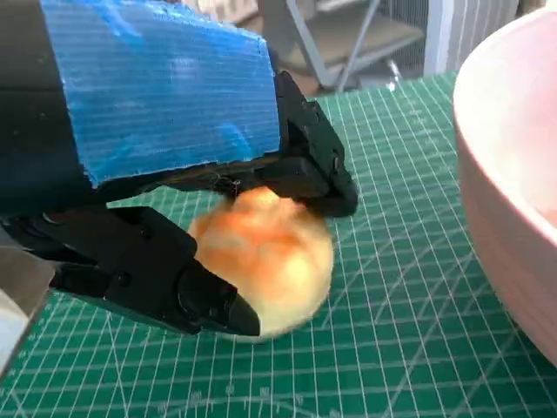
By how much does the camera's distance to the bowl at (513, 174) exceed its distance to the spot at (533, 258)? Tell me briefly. 3 in more distance.
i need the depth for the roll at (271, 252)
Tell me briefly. Depth: 6 in.
